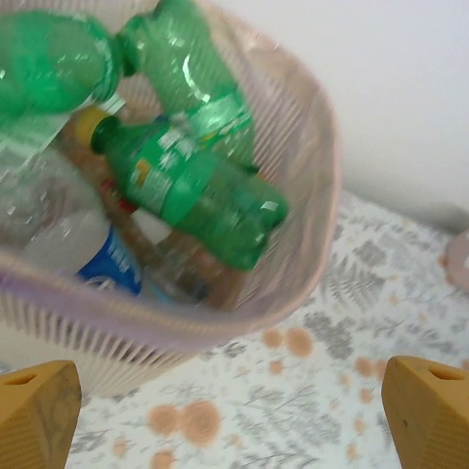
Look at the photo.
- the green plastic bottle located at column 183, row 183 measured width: 54 millimeters
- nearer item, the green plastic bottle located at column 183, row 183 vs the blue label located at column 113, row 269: the blue label
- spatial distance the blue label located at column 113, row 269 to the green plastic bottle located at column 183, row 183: 73 millimeters
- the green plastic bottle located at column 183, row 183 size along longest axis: 161 millimeters
